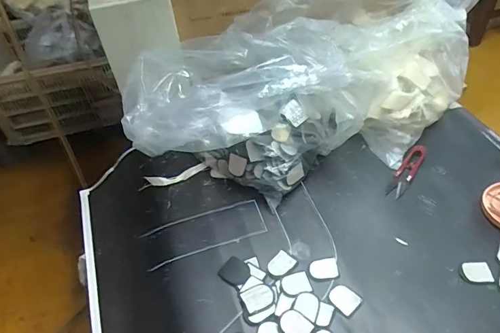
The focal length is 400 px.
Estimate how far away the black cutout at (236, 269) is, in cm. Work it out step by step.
Edges: (224, 263), (246, 281)
Real span ≈ 3.2 cm
Apparent span = sqrt((246 - 224)^2 + (281 - 263)^2) = 28 px
Depth = focal length * real span / apparent span = 400 * 3.2 / 28 = 45.7 cm
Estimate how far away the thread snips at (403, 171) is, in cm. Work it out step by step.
Edges: (424, 146), (394, 197)
Real span ≈ 8.0 cm
Apparent span = sqrt((424 - 394)^2 + (197 - 146)^2) = 59 px
Depth = focal length * real span / apparent span = 400 * 8.0 / 59 = 54.2 cm
